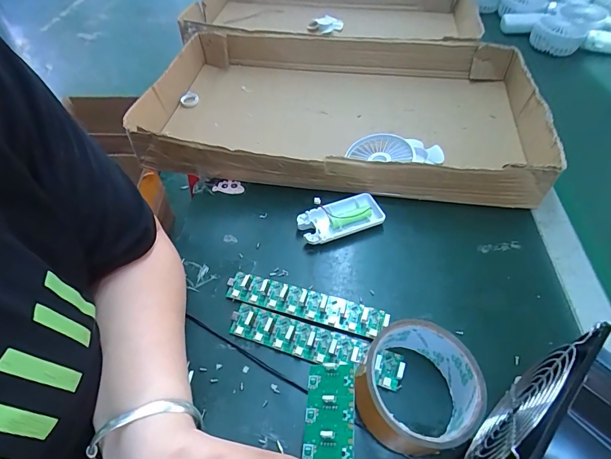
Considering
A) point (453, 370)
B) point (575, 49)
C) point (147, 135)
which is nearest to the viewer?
point (453, 370)

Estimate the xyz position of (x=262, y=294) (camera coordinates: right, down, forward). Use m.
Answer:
(-0.042, 0.064, 0.365)

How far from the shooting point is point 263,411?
30.5 centimetres

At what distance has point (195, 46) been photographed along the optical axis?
60.8 cm

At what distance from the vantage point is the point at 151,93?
1.716 feet

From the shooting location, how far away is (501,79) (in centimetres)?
60.9

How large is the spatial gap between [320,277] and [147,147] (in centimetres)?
27.6

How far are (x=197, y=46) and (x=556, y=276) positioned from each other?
1.973 feet

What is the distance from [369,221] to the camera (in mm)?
423

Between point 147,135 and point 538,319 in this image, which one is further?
point 147,135

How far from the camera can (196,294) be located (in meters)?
0.38

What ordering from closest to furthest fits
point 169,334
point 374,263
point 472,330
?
point 169,334, point 472,330, point 374,263

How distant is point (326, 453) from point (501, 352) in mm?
201

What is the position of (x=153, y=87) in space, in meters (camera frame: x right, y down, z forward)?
(-0.210, -0.196, 0.512)

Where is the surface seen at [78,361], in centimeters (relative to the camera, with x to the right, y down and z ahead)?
(-14.0, 8.1, 23.0)

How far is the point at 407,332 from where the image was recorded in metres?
0.30

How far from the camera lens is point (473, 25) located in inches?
29.56

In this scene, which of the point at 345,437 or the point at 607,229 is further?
the point at 607,229

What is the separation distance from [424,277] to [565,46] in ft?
2.03

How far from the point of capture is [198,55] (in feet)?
2.01

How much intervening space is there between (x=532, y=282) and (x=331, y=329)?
21.3 centimetres

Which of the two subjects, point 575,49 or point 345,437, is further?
point 575,49

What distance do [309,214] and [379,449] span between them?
0.778ft
